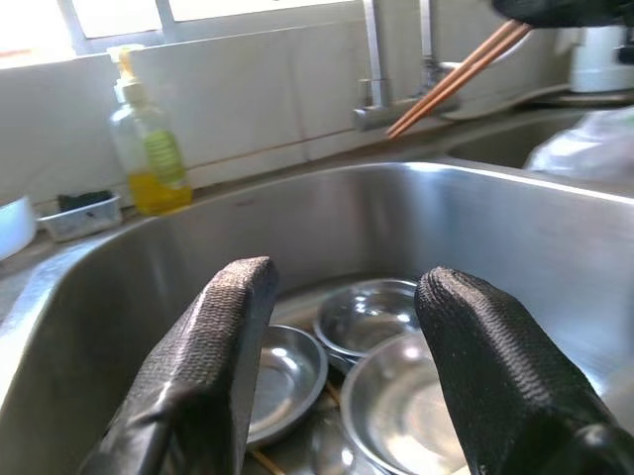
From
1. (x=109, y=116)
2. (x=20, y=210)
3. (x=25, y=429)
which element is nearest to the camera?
(x=25, y=429)

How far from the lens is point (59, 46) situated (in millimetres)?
544

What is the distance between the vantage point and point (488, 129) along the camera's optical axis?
0.634 meters

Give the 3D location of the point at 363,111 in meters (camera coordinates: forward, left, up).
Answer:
(0.510, -0.057, 0.158)

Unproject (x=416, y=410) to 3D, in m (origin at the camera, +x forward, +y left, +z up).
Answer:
(0.346, -0.085, -0.151)

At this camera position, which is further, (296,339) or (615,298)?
(296,339)

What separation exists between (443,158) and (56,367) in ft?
1.500

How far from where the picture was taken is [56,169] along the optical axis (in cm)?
48.4

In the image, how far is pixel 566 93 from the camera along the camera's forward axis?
71.1cm

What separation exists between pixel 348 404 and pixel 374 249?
27.2 centimetres

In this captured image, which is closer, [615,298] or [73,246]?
[615,298]

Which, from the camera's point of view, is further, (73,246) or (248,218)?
(248,218)

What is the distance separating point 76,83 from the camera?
0.468m

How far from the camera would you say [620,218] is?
1.049 feet

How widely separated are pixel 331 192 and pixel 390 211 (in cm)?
8.5

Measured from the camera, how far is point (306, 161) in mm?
615

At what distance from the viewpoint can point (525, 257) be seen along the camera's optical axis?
0.411 metres

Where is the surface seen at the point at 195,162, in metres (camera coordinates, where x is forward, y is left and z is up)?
(0.550, 0.168, 0.100)

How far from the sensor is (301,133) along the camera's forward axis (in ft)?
1.966

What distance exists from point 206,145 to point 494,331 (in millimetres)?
533

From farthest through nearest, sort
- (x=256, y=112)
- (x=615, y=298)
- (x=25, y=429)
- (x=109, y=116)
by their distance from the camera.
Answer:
(x=256, y=112)
(x=109, y=116)
(x=615, y=298)
(x=25, y=429)

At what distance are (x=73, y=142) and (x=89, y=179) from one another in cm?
4.7

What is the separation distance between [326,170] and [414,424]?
34.1 centimetres
